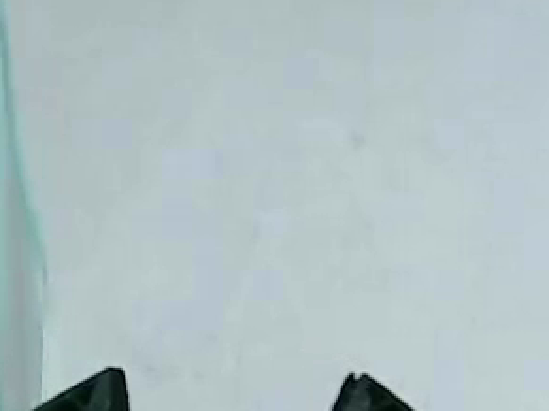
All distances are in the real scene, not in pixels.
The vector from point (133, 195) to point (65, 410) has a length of 8.5 inches.
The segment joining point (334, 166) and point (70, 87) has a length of 4.4 inches.
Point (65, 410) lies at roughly 4.8 inches from the camera.
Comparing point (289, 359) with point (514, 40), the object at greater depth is point (514, 40).
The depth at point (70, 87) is 13.3 inches.
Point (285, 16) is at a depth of 14.6 inches.
